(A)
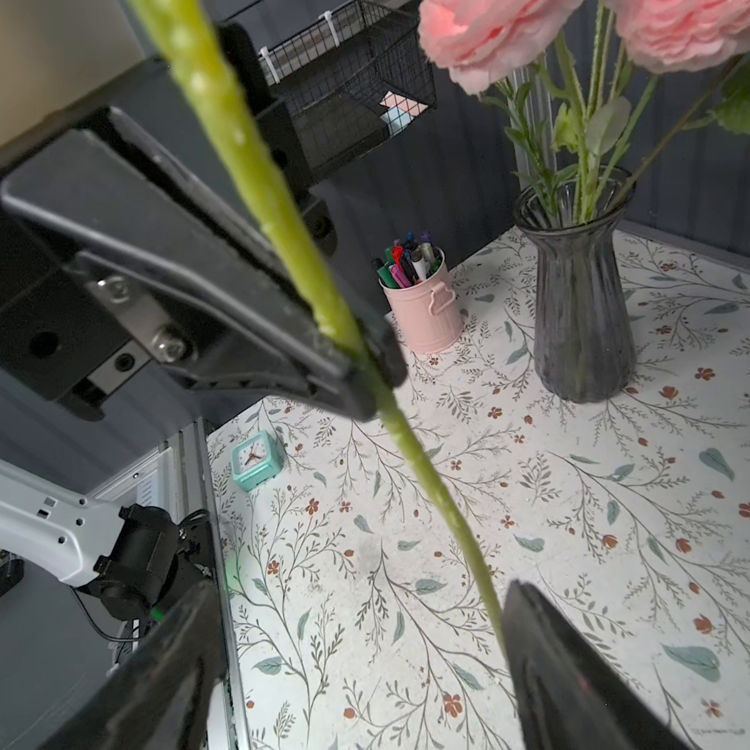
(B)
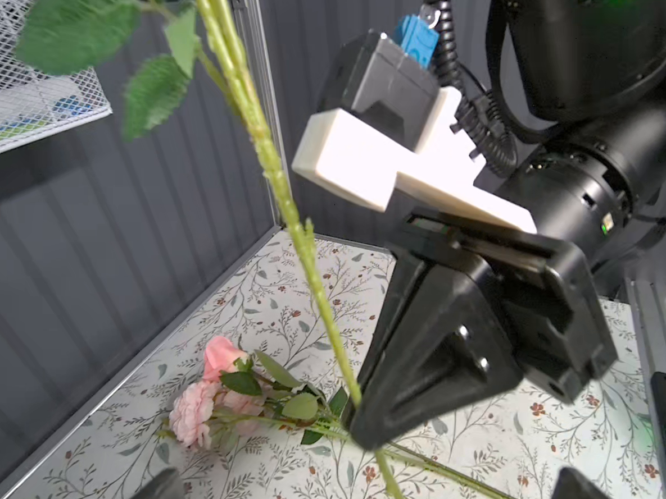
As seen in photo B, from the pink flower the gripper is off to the right.
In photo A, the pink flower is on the right.
